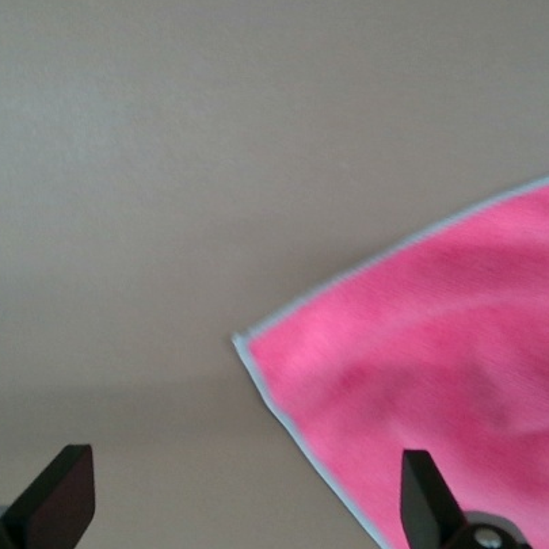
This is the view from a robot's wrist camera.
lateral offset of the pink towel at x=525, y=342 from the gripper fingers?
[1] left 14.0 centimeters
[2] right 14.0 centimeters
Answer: 2
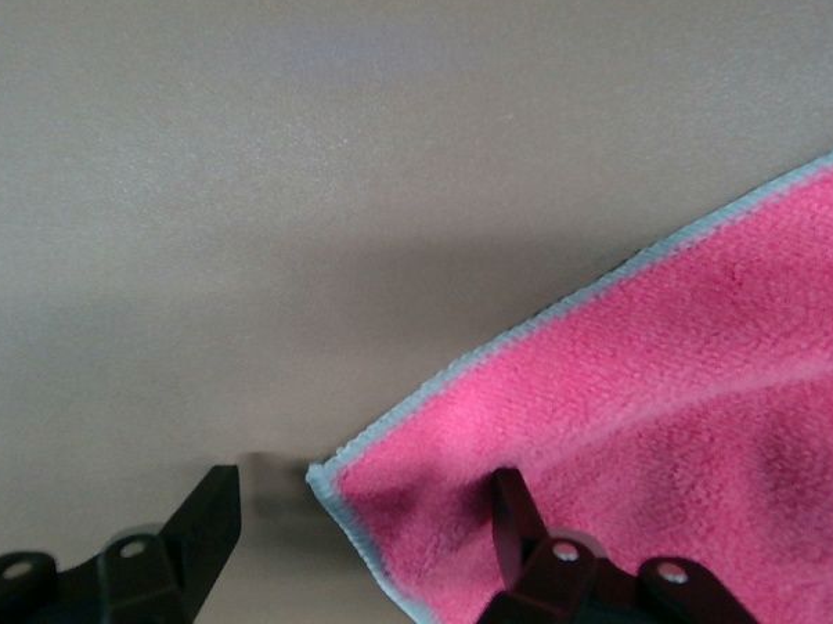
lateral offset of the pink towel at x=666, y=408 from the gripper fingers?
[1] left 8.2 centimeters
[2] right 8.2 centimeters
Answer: 2
